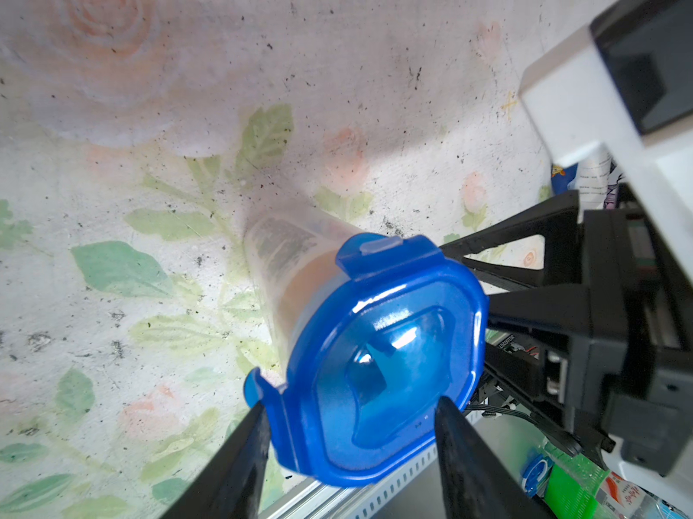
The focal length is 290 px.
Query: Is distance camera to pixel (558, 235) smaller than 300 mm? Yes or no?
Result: Yes
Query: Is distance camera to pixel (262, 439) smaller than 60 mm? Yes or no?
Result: No
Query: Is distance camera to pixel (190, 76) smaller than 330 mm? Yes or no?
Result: Yes
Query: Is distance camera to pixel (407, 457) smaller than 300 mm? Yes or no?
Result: Yes
